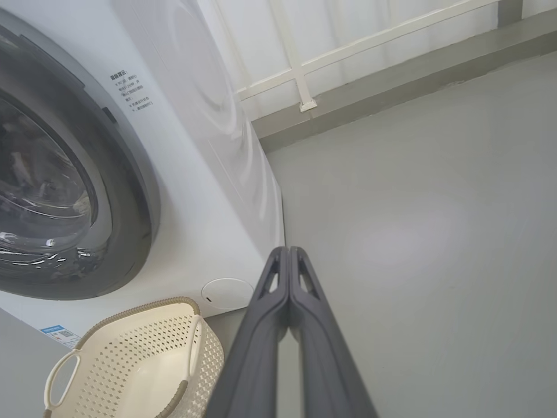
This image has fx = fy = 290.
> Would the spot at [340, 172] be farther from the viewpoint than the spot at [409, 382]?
yes
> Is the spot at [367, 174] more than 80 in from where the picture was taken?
no
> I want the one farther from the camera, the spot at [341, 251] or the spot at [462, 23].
The spot at [462, 23], it's more distant.
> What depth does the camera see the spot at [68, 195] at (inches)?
It's 17.5 in away.
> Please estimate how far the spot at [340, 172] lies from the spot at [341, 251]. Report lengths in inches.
They're about 13.9 in apart.
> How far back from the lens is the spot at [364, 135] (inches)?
43.1 in, roughly.
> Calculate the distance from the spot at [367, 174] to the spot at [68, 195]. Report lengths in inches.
It comes to 29.8 in.
